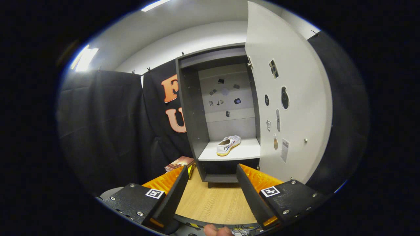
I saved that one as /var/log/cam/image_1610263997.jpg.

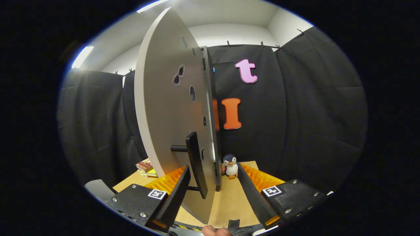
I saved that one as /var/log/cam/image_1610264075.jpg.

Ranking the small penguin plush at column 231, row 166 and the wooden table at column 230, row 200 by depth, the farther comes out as the small penguin plush.
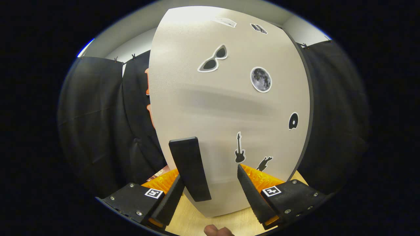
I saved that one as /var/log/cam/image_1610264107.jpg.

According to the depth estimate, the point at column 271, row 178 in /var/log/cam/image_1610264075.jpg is eighty-eight millimetres from the camera.
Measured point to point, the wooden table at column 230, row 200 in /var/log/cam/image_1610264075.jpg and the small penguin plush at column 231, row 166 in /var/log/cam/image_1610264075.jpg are two hundred eighty-seven millimetres apart.
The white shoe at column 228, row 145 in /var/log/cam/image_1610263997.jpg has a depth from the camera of five hundred seventy-seven millimetres.
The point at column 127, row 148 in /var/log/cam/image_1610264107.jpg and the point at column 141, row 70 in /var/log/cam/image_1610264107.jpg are eight hundred sixty-one millimetres apart.
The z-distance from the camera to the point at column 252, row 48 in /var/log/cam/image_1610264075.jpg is seven hundred sixty-nine millimetres.
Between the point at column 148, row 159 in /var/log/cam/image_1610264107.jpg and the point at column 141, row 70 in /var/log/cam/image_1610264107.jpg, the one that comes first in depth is the point at column 141, row 70 in /var/log/cam/image_1610264107.jpg.
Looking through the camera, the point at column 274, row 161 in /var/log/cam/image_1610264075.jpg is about eight hundred ninety-four millimetres away.
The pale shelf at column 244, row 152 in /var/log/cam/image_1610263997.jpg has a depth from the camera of five hundred forty-six millimetres.
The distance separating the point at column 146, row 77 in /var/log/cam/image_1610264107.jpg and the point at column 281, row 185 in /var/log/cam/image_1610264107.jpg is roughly one thousand sixty-nine millimetres.
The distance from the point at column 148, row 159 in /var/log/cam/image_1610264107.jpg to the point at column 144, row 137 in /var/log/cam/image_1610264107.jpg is two hundred seventy millimetres.
